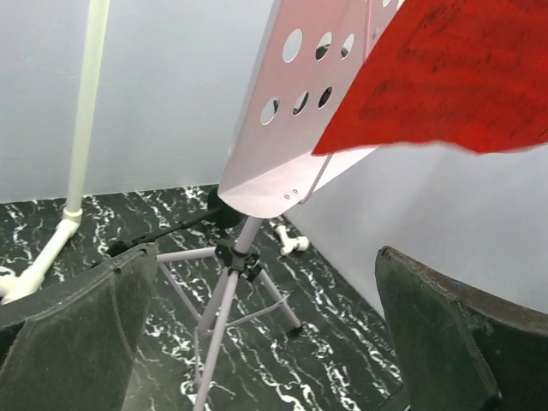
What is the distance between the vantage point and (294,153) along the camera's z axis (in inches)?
12.73

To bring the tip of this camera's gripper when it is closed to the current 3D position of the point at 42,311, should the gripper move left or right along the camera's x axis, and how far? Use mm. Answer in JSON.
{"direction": "left", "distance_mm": 47}

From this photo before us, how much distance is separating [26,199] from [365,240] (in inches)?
31.02

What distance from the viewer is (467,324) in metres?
0.082

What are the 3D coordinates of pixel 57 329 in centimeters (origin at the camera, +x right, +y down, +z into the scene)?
(-4.8, 2.7, 8.1)

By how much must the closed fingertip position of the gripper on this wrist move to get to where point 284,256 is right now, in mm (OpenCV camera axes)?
(31, 112, 810)

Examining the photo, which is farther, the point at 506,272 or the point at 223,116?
the point at 223,116

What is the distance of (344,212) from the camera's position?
100.8cm

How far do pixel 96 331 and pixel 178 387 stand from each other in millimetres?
553

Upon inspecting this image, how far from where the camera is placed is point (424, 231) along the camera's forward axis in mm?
856

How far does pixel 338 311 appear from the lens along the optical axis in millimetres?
876

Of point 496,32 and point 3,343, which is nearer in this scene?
point 3,343

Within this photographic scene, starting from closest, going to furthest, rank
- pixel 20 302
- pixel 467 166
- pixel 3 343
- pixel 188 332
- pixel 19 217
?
pixel 3 343 < pixel 20 302 < pixel 188 332 < pixel 19 217 < pixel 467 166

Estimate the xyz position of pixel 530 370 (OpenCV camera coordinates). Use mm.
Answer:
(44, 28, 62)

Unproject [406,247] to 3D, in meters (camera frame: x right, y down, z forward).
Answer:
(0.319, 0.102, 0.893)

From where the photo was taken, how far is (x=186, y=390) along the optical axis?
580 mm

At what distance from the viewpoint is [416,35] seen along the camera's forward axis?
0.206 metres

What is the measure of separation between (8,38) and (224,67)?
423mm

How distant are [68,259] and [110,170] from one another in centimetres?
24.1

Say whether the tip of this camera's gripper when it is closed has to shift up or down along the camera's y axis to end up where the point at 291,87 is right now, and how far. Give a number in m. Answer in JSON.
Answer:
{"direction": "up", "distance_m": 0.098}

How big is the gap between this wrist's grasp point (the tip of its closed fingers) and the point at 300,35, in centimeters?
14.1

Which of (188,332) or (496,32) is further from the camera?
(188,332)

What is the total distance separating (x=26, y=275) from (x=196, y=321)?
0.295 metres

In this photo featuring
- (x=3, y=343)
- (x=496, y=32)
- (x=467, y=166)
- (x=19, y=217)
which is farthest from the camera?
(x=467, y=166)

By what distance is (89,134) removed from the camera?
635 mm

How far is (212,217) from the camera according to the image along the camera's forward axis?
93.6 centimetres

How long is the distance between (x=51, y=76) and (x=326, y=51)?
0.587 m
